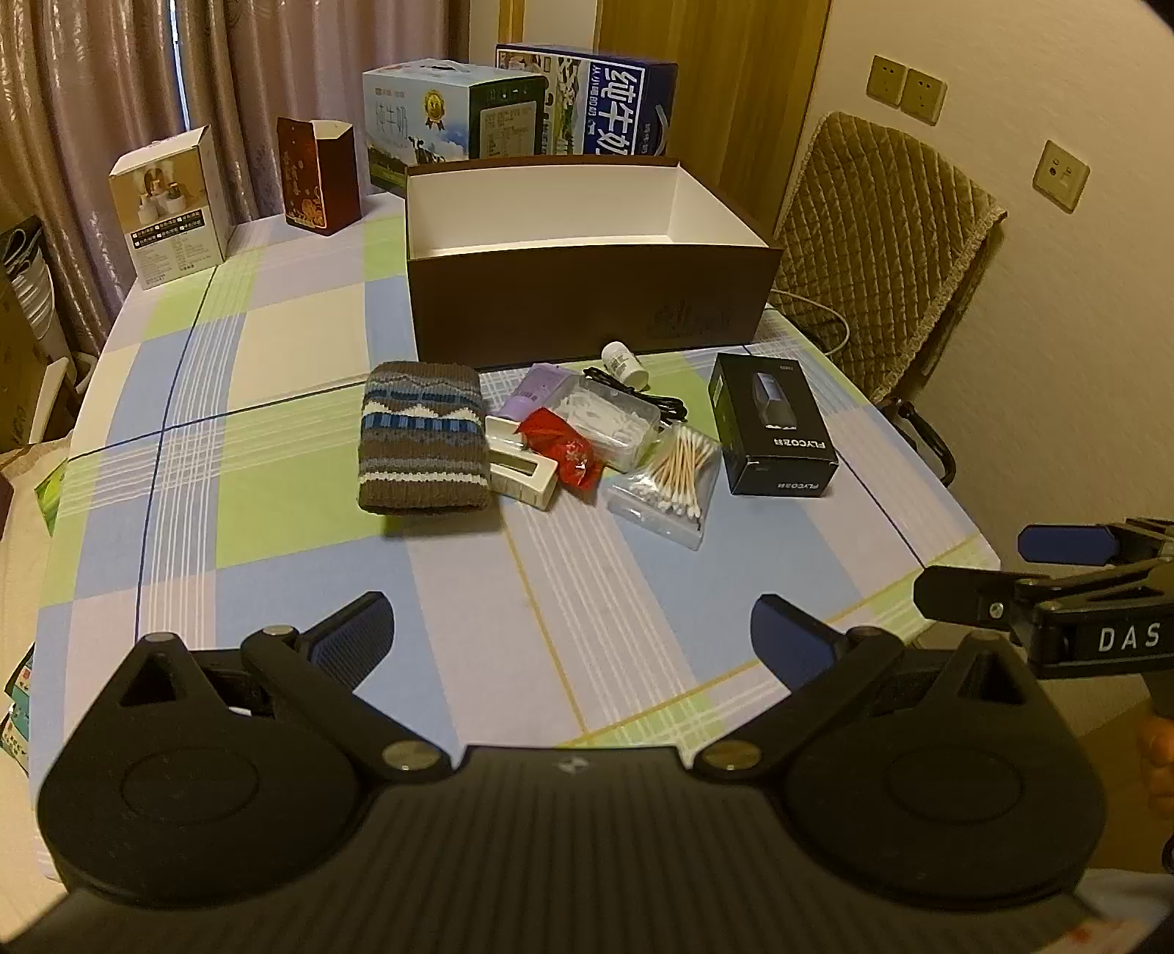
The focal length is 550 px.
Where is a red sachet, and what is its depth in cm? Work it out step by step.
Position in the image: (552, 439)
Endpoints: (531, 413), (594, 484)
Size in pixels = √((594 − 531)² + (484 − 413)²) = 95 px
True size ≈ 7.0 cm
Depth = focal length × true size / size in pixels = 550 × 7.0 / 95 = 40.5 cm
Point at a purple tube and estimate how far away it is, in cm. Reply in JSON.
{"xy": [544, 379], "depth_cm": 46.0}
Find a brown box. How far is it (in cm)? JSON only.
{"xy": [544, 256], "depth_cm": 41.3}
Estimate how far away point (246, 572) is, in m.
0.331
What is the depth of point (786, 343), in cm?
55.6
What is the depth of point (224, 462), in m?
0.394
